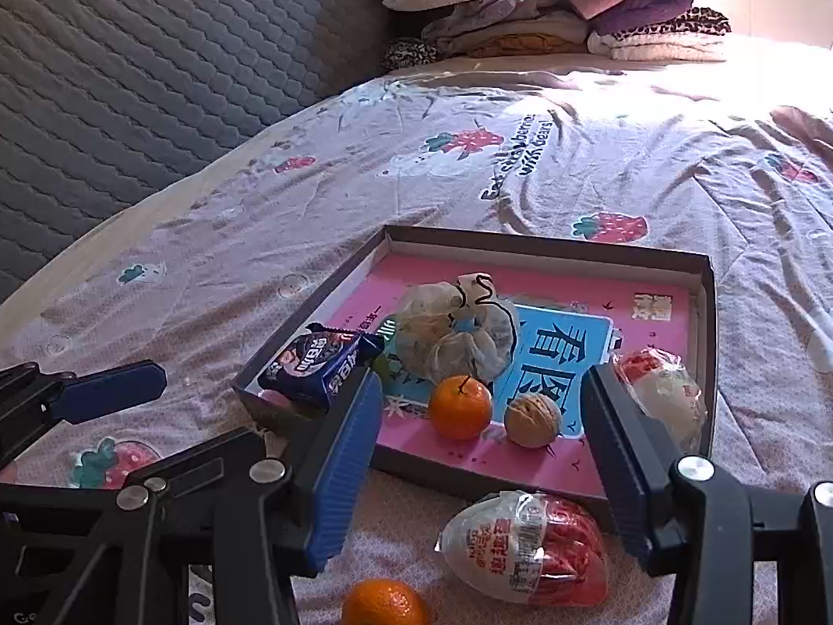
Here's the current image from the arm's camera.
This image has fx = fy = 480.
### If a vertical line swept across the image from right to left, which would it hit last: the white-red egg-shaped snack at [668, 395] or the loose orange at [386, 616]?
the loose orange

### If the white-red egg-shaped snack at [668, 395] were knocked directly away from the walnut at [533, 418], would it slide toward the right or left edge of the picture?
right

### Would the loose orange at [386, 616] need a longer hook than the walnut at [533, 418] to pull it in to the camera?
no

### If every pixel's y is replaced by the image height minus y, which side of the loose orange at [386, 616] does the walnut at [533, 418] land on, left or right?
right

